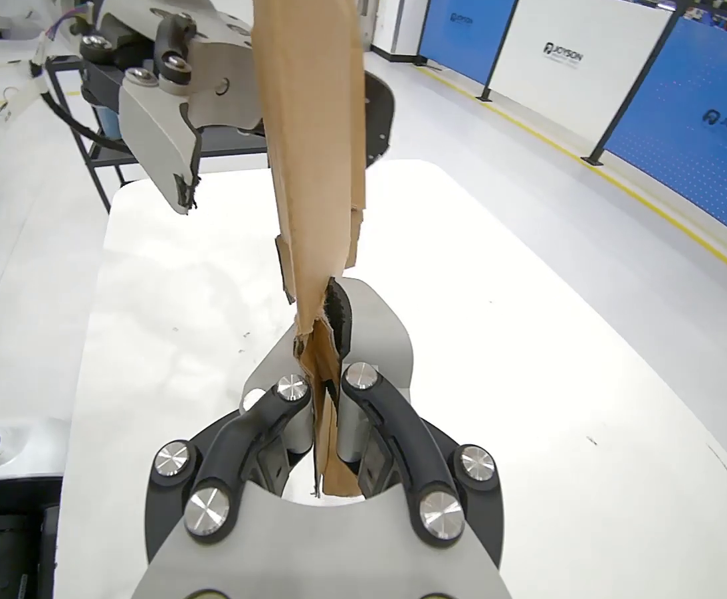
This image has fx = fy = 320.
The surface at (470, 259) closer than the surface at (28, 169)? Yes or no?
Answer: Yes
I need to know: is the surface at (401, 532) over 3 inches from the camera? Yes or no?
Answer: No
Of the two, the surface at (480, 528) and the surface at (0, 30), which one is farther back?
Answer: The surface at (0, 30)
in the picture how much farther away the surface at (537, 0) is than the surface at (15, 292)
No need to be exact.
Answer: 58 inches
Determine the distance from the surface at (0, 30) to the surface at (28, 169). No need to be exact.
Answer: 80 inches
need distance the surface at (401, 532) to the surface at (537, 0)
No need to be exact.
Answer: 146 inches
